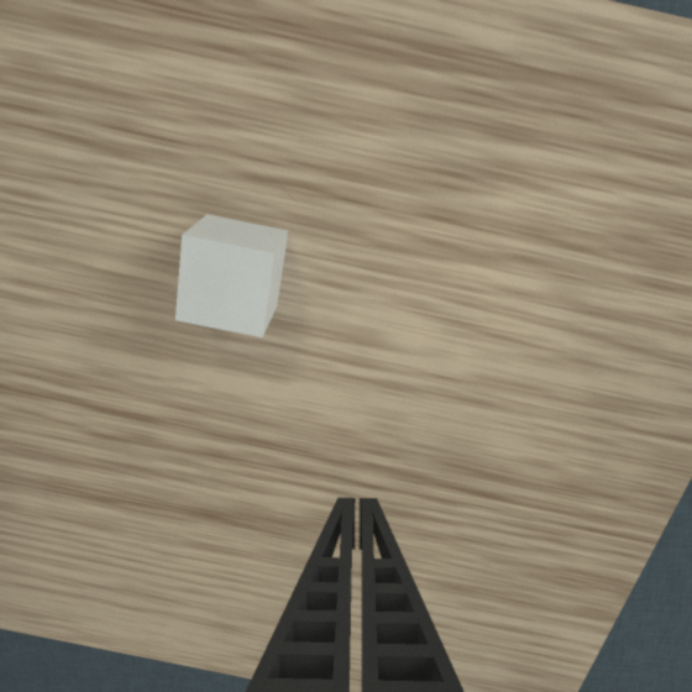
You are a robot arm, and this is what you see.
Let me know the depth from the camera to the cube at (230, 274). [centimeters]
27.0 cm.
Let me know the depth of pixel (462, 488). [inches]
13.9 in.
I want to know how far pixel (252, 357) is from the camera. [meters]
0.329 m.
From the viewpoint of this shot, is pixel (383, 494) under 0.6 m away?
Yes.
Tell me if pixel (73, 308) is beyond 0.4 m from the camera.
No.
